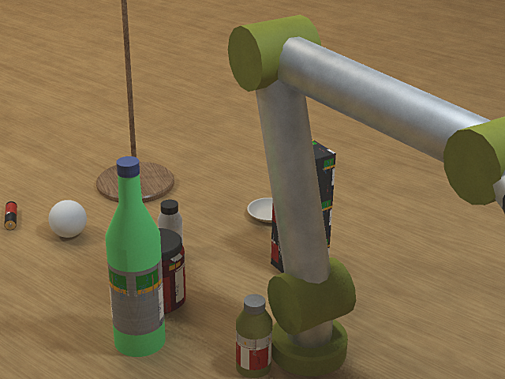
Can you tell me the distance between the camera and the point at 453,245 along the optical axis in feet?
4.897

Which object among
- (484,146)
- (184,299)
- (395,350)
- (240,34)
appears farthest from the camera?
(184,299)

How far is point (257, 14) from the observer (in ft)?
8.708

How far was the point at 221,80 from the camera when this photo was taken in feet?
7.106

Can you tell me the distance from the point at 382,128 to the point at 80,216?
67.4 centimetres

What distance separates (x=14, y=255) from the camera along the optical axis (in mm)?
1447

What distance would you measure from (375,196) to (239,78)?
61.6cm

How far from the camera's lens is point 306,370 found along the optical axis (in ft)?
3.867

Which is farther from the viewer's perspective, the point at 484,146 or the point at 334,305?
the point at 334,305

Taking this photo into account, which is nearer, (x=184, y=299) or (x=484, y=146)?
(x=484, y=146)

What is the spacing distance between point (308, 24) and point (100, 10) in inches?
67.42

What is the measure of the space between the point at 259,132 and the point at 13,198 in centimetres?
57.1

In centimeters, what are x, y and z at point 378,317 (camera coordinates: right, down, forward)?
(19.7, 19.9, 130.9)

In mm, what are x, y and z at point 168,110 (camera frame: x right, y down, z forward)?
(-200, -189, 1995)

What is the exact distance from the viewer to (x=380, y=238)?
1510mm

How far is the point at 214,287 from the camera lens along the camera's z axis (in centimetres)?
137.4

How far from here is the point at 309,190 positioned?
112.1cm
